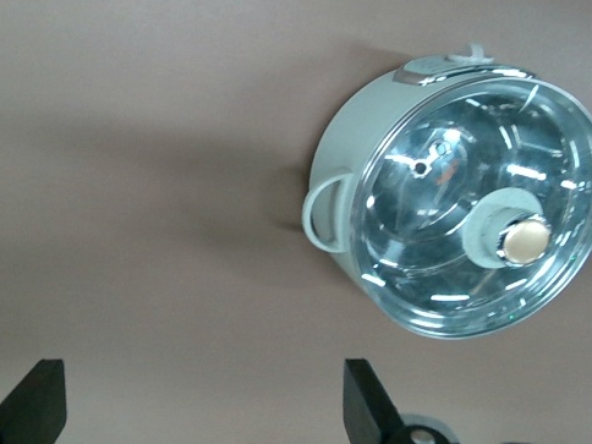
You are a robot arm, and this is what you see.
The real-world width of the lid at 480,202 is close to nine inches.
